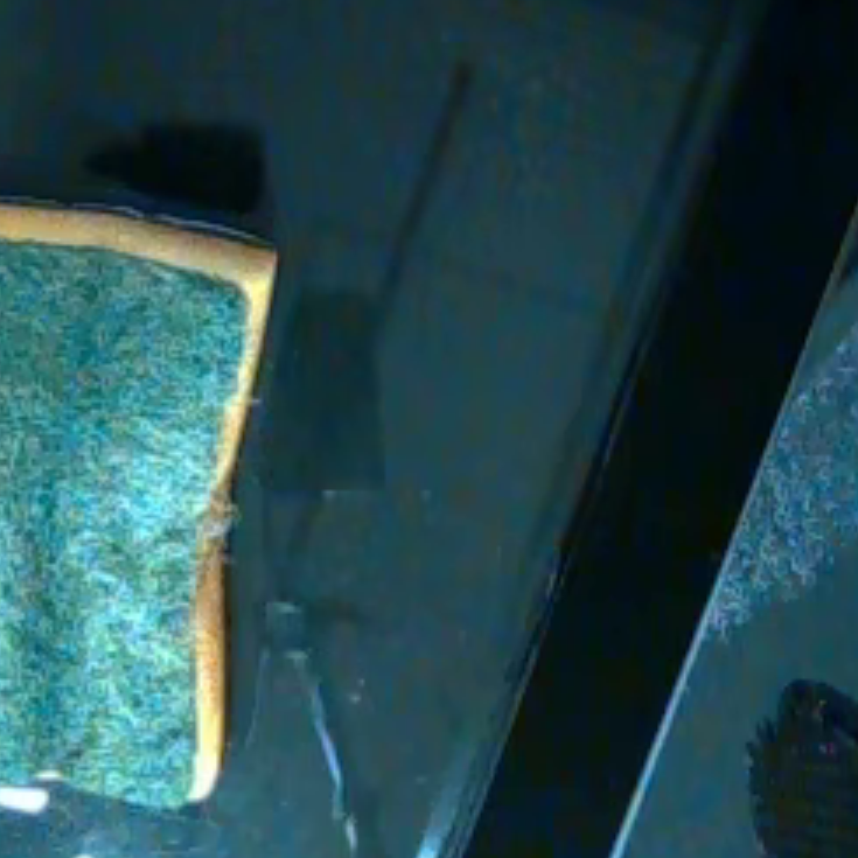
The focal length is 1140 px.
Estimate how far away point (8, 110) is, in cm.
19.0
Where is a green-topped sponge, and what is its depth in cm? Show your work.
Position in the image: (89, 334)
Edge pixels: (56, 779), (103, 213)
Size in the image = sqrt((103 - 56)^2 + (779 - 213)^2) = 568 px
Physical size ≈ 9.2 cm
Distance from the camera = focal length * physical size / size in the image = 1140 * 9.2 / 568 = 18.5 cm
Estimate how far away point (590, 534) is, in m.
0.21
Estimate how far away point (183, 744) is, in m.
0.18
